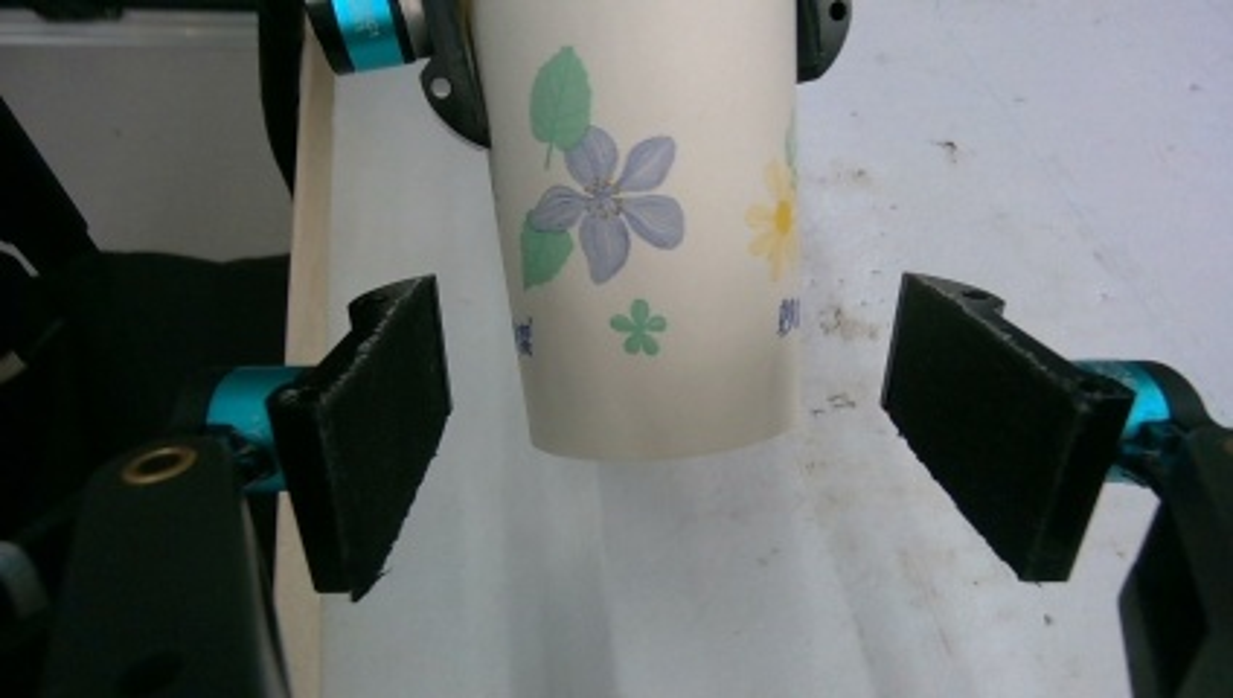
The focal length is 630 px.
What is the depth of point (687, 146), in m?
0.09
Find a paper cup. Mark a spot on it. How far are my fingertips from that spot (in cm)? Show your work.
Where the fingertips would meet: pixel (665, 396), depth ≈ 11.2 cm
Paper cup: pixel (641, 88), depth ≈ 8.8 cm
Ahead = object depth - fingertip depth = 8.8 - 11.2 = -2.4 cm
Right of the fingertips ≈ -0.5 cm
Down from the fingertips ≈ -4.5 cm
Total distance = √(ahead² + right² + down²) = √((-2.4)² + (-0.5)² + (-4.5)²) = 5.1 cm
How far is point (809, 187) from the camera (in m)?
0.26
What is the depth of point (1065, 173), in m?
0.27
